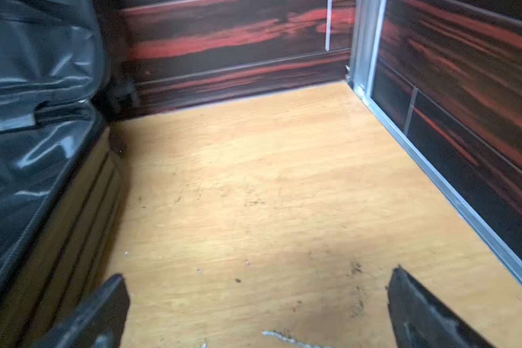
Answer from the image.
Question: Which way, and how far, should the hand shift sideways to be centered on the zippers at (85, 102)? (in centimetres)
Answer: left: 18.9 centimeters

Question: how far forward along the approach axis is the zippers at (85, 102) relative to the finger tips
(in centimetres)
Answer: 22.8 centimeters

